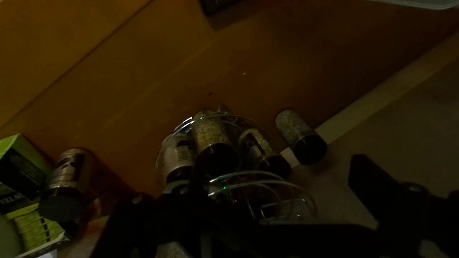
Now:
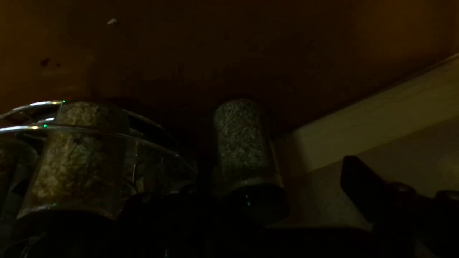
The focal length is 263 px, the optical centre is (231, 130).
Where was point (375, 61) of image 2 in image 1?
[346, 87]
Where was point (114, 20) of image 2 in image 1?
[245, 73]
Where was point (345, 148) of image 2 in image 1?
[343, 130]
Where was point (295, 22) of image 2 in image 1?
[312, 70]
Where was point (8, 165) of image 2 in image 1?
[189, 142]
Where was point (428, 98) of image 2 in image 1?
[374, 101]
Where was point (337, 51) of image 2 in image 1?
[329, 83]
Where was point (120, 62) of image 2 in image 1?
[240, 92]
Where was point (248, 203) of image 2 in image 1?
[308, 145]
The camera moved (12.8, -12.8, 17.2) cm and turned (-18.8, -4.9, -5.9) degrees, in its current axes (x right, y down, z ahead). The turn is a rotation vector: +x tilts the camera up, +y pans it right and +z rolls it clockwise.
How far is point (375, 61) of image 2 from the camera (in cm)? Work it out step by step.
In image 1: (346, 87)
Lens distortion: small
Without the rotation = (346, 87) rotated by (18.8, 4.9, 5.9) degrees = (398, 1)
Shift in y = 1 - 61 = -60 px
Pixels from centre = 1 - 130 = -129 px
Depth = (focal length * move down - pixels from centre * move ahead) / shift = (263 * (-12.8) - (-129) * 17.2) / (-60) = (-3366.4 - (-2218.8)) / (-60) = -1147.6 / (-60) = 19.1 cm
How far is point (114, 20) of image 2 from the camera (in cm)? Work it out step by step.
In image 1: (245, 73)
Lens distortion: small
Without the rotation = (245, 73) rotated by (18.8, 4.9, 5.9) degrees = (283, -26)
Shift in x = 283 - 114 = 169 px
Pixels from centre = 283 - 231 = 52 px
Depth = (focal length * move right - pixels from centre * move ahead) / shift = (263 * 12.8 - 52 * 17.2) / 169 = (3366.4 - 894.4) / 169 = 2472 / 169 = 14.6 cm
